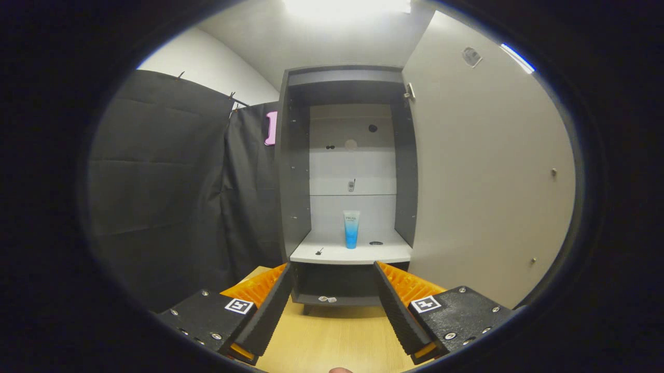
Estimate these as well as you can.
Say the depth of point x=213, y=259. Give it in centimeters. 74.6 cm
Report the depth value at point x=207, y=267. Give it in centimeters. 68.3 cm
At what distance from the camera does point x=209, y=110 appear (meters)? 0.786 m
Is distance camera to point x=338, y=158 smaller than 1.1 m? yes
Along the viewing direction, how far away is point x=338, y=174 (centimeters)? 65.2 cm
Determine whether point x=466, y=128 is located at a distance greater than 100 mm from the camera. yes
